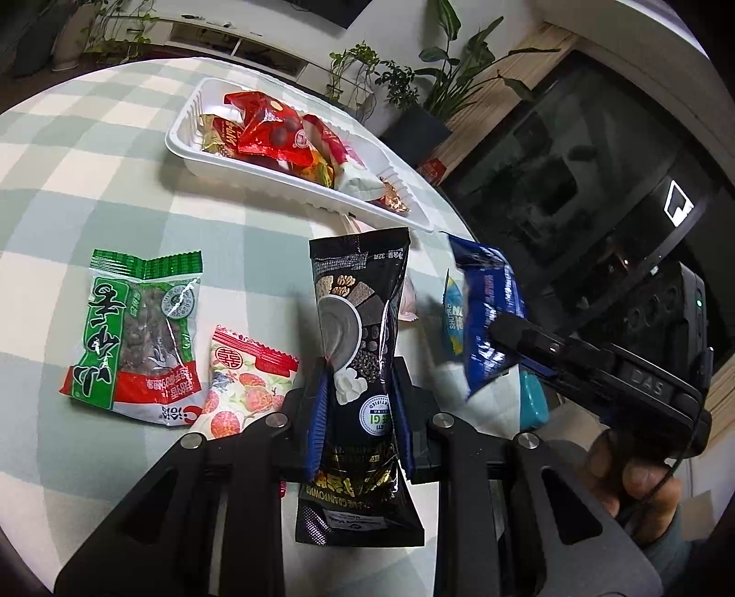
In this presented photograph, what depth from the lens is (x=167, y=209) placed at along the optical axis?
0.139 meters

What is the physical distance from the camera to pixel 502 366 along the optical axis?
0.480 ft

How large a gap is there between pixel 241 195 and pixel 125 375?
0.487 ft

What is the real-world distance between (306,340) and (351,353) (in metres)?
0.052

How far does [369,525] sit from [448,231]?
1.288ft

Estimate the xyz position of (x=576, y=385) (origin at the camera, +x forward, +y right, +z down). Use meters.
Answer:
(0.110, 0.113, 0.048)

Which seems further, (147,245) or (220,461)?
(147,245)

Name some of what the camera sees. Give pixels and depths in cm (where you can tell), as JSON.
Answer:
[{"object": "checked table", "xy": [115, 160]}, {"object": "black packet", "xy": [356, 349], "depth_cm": 10.7}]

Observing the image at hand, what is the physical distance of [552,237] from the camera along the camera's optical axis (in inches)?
88.43

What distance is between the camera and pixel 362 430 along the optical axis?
0.096 m

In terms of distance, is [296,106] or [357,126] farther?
[357,126]

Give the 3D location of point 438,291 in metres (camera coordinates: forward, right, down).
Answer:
(0.275, 0.079, -0.002)

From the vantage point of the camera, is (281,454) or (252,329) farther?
(252,329)

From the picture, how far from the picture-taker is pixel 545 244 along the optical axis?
7.456 feet

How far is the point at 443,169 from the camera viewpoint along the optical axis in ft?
7.061

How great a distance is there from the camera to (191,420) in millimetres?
91

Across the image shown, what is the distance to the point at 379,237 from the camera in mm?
119

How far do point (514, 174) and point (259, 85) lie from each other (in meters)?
2.815
